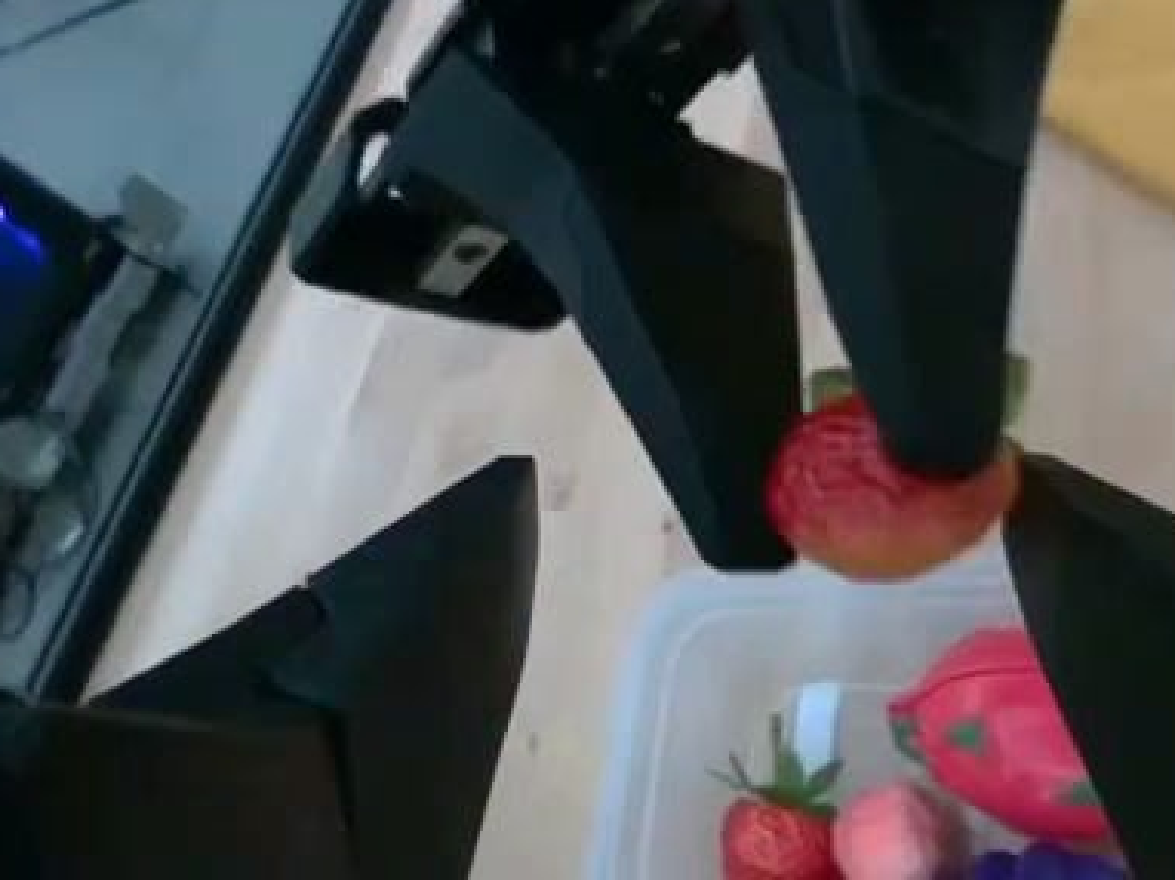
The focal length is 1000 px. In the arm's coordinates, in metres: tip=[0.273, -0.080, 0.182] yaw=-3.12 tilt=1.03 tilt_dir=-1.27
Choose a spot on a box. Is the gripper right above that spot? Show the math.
Box: at (930, 758)
Spot straight below the gripper: (779, 507)
Error right in the image: about -0.021 m (as if seen from straight overhead; perspective puts the point's pixel right of the landing spot)
Error up in the image: about 0.006 m (as if seen from straight overhead; perspective puts the point's pixel below the landing spot)
Image right, in the arm's axes = (cos(yaw), sin(yaw)) = (cos(-3.12), sin(-3.12)) = (-1.000, -0.022)
Image up, in the arm's axes = (-sin(yaw), cos(yaw)) = (0.022, -1.000)
Move = error right * image right + error up * image up = -0.021 * (-1.000, -0.022) + 0.006 * (0.022, -1.000) = (0.021, -0.006) m
Goal = tip + move = (0.273, -0.080) + (0.021, -0.006) = (0.294, -0.086) m
Distance to move = sqrt(0.021^2 + (-0.006)^2) = 0.022 m
Lined up (within 0.02 m)? 0.022 >= 0.02, so no
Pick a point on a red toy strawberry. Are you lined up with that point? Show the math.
Red toy strawberry: at (890, 487)
Spot straight below the gripper: (779, 507)
Error right in the image: about 0.015 m
Error up in the image: about -0.005 m (as if seen from straight overhead; perspective puts the point's pixel above the landing spot)
Image right, in the arm's axes = (cos(yaw), sin(yaw)) = (cos(-3.12), sin(-3.12)) = (-1.000, -0.022)
Image up, in the arm's axes = (-sin(yaw), cos(yaw)) = (0.022, -1.000)
Move = error right * image right + error up * image up = 0.015 * (-1.000, -0.022) + (-0.005) * (0.022, -1.000) = (-0.015, 0.005) m
Goal = tip + move = (0.273, -0.080) + (-0.015, 0.005) = (0.258, -0.075) m
Distance to move = sqrt((-0.015)^2 + 0.005^2) = 0.016 m
Lined up (within 0.02 m)? 0.016 < 0.02, so yes
